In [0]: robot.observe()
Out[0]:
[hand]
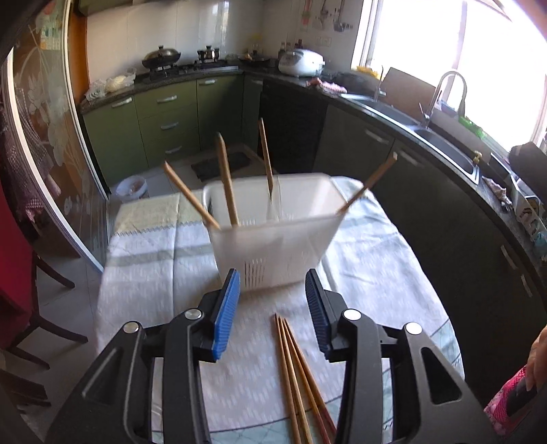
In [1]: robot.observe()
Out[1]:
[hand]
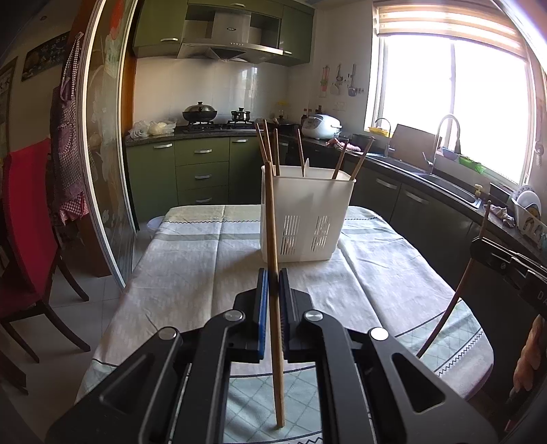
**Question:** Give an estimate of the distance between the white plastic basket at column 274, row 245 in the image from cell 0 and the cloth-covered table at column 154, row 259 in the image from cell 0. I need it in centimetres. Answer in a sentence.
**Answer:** The white plastic basket at column 274, row 245 in the image from cell 0 and the cloth-covered table at column 154, row 259 in the image from cell 0 are 22.9 cm apart.

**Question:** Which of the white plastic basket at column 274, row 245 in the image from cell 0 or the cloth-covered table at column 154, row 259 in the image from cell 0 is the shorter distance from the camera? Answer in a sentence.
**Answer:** Of the white plastic basket at column 274, row 245 in the image from cell 0 and the cloth-covered table at column 154, row 259 in the image from cell 0, the lower depth value goes to the white plastic basket.

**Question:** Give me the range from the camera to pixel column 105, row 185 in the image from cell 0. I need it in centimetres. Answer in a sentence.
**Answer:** In camera coordinates, pixel column 105, row 185 in the image from cell 0 has a depth of 126.7 cm.

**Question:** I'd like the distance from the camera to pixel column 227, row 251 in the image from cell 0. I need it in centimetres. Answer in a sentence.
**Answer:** The camera sees pixel column 227, row 251 in the image from cell 0 at a depth of 20.0 cm.

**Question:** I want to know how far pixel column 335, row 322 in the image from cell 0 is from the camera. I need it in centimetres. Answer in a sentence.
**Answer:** The camera depth at pixel column 335, row 322 in the image from cell 0 is 7.6 cm.

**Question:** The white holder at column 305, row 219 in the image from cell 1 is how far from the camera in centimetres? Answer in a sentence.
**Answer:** The estimated depth of the white holder at column 305, row 219 in the image from cell 1 from the camera is 32.5 cm.

